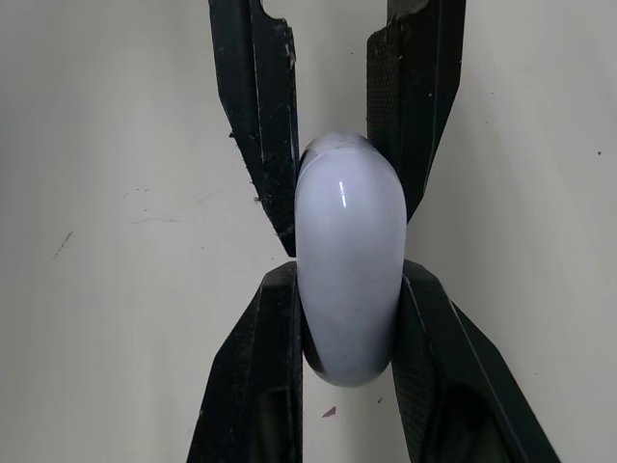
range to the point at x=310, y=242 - 67 millimetres
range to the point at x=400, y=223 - 68 millimetres
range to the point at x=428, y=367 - 60 millimetres
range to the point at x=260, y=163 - 76 millimetres
